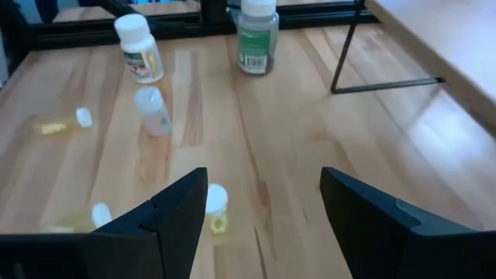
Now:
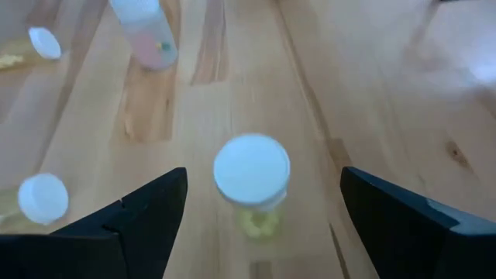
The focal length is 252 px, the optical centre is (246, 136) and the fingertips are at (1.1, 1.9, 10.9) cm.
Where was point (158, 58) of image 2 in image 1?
[159, 129]
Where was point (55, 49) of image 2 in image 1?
[89, 121]
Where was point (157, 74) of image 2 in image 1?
[159, 139]
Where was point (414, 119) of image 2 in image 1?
[304, 170]
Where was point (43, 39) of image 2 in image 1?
[83, 115]
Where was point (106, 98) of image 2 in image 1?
[127, 155]
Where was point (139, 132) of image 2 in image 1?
[150, 177]
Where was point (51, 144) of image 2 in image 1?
[95, 185]
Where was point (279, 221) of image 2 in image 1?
[228, 225]
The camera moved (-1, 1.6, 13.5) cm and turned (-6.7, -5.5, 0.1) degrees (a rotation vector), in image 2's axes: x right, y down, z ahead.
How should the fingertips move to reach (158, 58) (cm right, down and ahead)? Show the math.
Same point in image 1: (159, 129)
Lens distortion: small
With the camera's turn undone = (159, 129) rotated by (6.7, 5.5, -0.1) degrees = (185, 100)
Disparity in y = 100 − 58 = 42 px
Pixels from centre = 100 − 136 = -36 px
Depth = (focal length × move down − pixels from centre × move ahead) / disparity = (252 × 1.6 − (-36) × 13.5) / 42 = (403.2 − (-486)) / 42 = 889.2 / 42 = 21.2 cm
Right of the camera = (x − centre x) × depth / focal length = (158 − 246) × 21.2 / 252 = -7.4 cm
Down from the camera = (y − centre y) × depth / focal length = (58 − 136) × 21.2 / 252 = -6.6 cm
From the fingertips = (right, down, depth) − fingertips = (-7.4, -6.6, 21.2) − (1.1, 1.9, 10.9) = (-8.5, -8.5, 10.3) cm
Would closing now pinch that exact spot? no
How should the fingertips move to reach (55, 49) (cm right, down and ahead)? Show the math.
Same point in image 1: (89, 121)
Lens distortion: small
With the camera's turn undone = (89, 121) rotated by (6.7, 5.5, -0.1) degrees = (119, 93)
Disparity in x = 119 − 55 = 64 px
Pixels from centre = 119 − 246 = -127 px
Depth = (focal length × move right − pixels from centre × move ahead) / disparity = (252 × (-1) − (-127) × 13.5) / 64 = (-252 − (-1714.5)) / 64 = 1462.5 / 64 = 22.9 cm
Right of the camera ≈ -17.7 cm
Down from the camera ≈ -8.0 cm
From the fingertips = (right, down, depth) − fingertips = (-17.7, -8.0, 22.9) − (1.1, 1.9, 10.9) = (-18.8, -9.9, 12.0) cm
Would closing now pinch that exact spot? no
